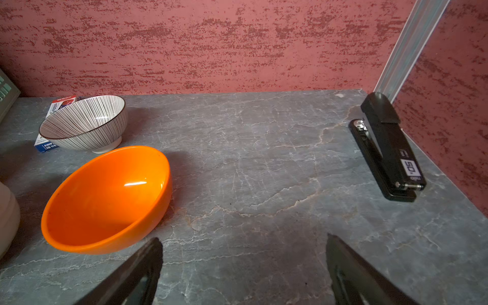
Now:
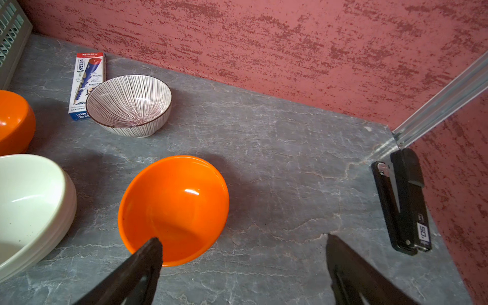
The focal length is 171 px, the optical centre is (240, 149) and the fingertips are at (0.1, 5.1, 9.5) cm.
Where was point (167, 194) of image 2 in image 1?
[106, 189]
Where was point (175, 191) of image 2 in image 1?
[116, 184]
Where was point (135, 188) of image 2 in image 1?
[68, 187]
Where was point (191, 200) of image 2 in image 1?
[131, 190]
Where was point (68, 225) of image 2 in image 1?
[6, 244]
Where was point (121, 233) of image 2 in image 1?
[45, 234]
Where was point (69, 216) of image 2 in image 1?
[6, 233]
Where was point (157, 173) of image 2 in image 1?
[96, 169]
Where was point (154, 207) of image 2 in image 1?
[90, 205]
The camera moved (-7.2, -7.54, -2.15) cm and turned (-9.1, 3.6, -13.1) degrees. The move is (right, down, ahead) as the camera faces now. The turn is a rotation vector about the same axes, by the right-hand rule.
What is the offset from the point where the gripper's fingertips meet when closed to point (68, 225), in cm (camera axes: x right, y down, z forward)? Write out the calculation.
Match in image 1: (6, 244)
Lens distortion: small
With the camera's turn undone = (6, 244) rotated by (9.1, -3.6, 13.1) degrees = (-28, 161)
Disparity in x = -28 - 68 = -96 px
Pixels from centre = -28 - 240 = -268 px
Depth = (focal length * move right - pixels from centre * move ahead) / disparity = (171 * (-7.2) - (-268) * (-2.15)) / (-96) = (-1231.2 - 576.2) / (-96) = -1807.4 / (-96) = 18.8 cm
Right of the camera ~ -19.0 cm
Down from the camera ~ 7.9 cm
Offset = (right, down, depth) - fingertips = (-19.0, 7.9, 18.8) - (0.1, 5.1, 9.5) = (-19.1, 2.8, 9.3) cm
Between the fingers? no
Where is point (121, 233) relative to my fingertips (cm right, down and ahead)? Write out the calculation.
Match in image 1: (45, 234)
Lens distortion: small
With the camera's turn undone = (45, 234) rotated by (9.1, -3.6, 13.1) degrees = (16, 160)
Disparity in x = 16 - 121 = -105 px
Pixels from centre = 16 - 240 = -224 px
Depth = (focal length * move right - pixels from centre * move ahead) / disparity = (171 * (-7.2) - (-224) * (-2.15)) / (-105) = (-1231.2 - 481.6) / (-105) = -1712.8 / (-105) = 16.3 cm
Right of the camera ~ -11.4 cm
Down from the camera ~ 7.5 cm
Offset = (right, down, depth) - fingertips = (-11.4, 7.5, 16.3) - (0.1, 5.1, 9.5) = (-11.5, 2.4, 6.8) cm
Between the fingers? no
